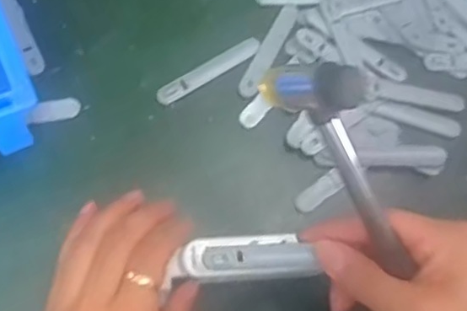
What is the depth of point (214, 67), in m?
0.486
